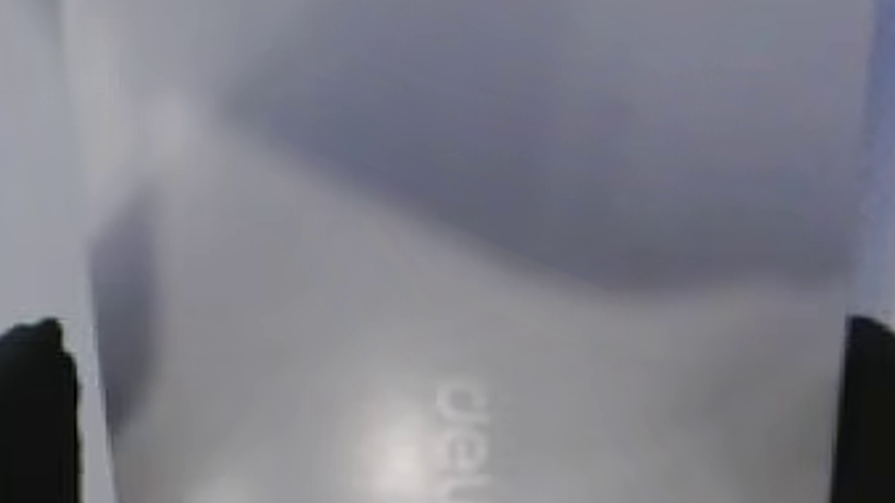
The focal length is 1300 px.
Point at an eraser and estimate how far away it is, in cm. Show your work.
Position in the image: (464, 72)
Endpoints: (94, 214), (856, 214)
Apparent span = 856 - 94 = 762 px
Actual span ≈ 6.2 cm
Depth = focal length * actual span / apparent span = 1300 * 6.2 / 762 = 10.6 cm
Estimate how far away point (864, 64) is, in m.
0.10
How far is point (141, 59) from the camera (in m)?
0.10
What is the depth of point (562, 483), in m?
0.12
